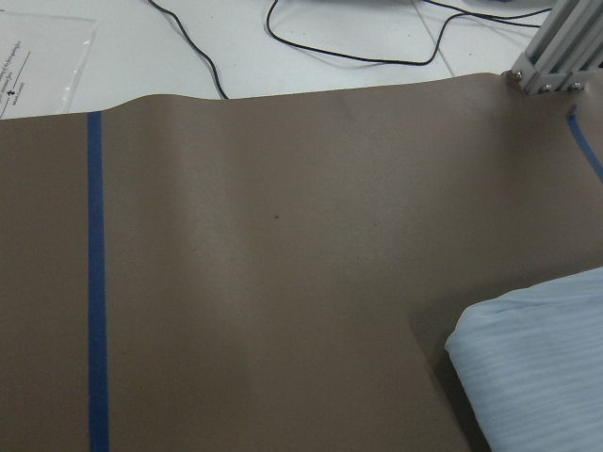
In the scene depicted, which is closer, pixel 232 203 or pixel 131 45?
pixel 232 203

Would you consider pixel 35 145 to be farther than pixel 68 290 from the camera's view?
Yes

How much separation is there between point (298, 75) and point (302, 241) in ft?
1.002

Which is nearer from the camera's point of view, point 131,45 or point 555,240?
point 555,240

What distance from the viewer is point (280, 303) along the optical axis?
0.914ft

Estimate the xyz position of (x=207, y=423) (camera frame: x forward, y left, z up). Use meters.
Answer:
(0.240, 0.052, -0.107)

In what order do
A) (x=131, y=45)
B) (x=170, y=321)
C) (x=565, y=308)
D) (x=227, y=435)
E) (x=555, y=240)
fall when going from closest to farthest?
(x=227, y=435) < (x=170, y=321) < (x=565, y=308) < (x=555, y=240) < (x=131, y=45)

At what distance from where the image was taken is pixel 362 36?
1.928 ft

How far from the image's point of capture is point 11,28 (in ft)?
1.686

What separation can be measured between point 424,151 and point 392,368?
17.9cm

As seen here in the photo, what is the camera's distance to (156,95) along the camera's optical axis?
0.349 meters

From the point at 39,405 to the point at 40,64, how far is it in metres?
0.410

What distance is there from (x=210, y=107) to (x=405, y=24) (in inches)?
15.16

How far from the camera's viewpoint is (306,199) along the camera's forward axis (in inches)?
12.61

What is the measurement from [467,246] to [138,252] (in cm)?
22.7

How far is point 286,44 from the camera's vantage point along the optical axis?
56.2cm

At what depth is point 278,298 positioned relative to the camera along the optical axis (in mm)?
280

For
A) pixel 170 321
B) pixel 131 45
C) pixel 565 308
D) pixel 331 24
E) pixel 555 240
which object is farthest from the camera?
pixel 331 24

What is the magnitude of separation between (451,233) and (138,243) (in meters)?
0.219

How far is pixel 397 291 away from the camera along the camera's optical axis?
292mm

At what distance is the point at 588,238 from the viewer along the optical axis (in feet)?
1.084

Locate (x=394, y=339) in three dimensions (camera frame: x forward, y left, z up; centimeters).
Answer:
(27.6, -5.8, -7.0)

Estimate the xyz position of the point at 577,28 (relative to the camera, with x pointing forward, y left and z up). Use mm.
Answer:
(340, -215, 156)
